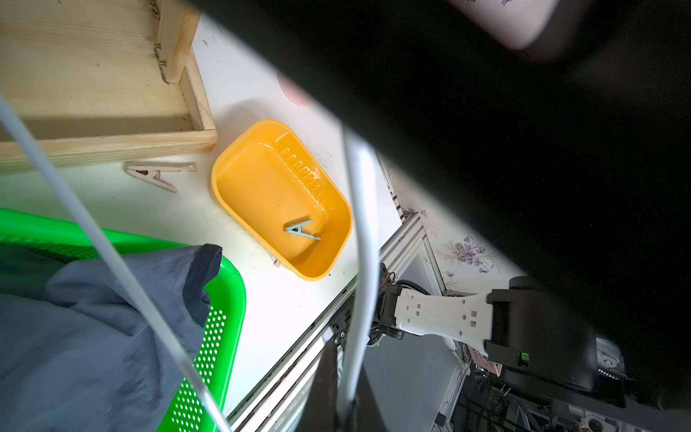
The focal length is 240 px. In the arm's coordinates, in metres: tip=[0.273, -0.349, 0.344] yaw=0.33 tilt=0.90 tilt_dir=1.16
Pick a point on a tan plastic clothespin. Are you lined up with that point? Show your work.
Tan plastic clothespin: pixel (145, 171)
Spot straight below the gripper: (191, 281)
Gap right in the picture ~ -0.065 m
Gap up in the picture ~ 0.138 m
Picture right, in the arm's axes = (cos(yaw), sin(yaw)) = (cos(0.33), sin(0.33)) = (0.946, 0.324)
Picture up, in the arm's axes = (-sin(yaw), cos(yaw)) = (-0.324, 0.946)
Move = gap right * picture right + gap up * picture up = -0.065 * (0.946, 0.324) + 0.138 * (-0.324, 0.946) = (-0.106, 0.109) m
New position = tip + move = (0.273, -0.349) + (-0.106, 0.109) = (0.167, -0.240) m
Distance to move = sqrt((-0.106)**2 + 0.109**2) = 0.152 m
Lined up (within 0.02 m)? 0.152 >= 0.02, so no
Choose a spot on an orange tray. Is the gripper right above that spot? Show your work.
Orange tray: pixel (274, 189)
Spot straight below the gripper: (191, 281)
Gap right in the picture ~ 0.119 m
Gap up in the picture ~ 0.143 m
Picture right, in the arm's axes = (cos(yaw), sin(yaw)) = (cos(0.33), sin(0.33)) = (0.946, 0.324)
Picture up, in the arm's axes = (-sin(yaw), cos(yaw)) = (-0.324, 0.946)
Move = gap right * picture right + gap up * picture up = 0.119 * (0.946, 0.324) + 0.143 * (-0.324, 0.946) = (0.066, 0.174) m
New position = tip + move = (0.273, -0.349) + (0.066, 0.174) = (0.339, -0.175) m
Distance to move = sqrt(0.066**2 + 0.174**2) = 0.186 m
Lined up (within 0.02 m)? 0.186 >= 0.02, so no
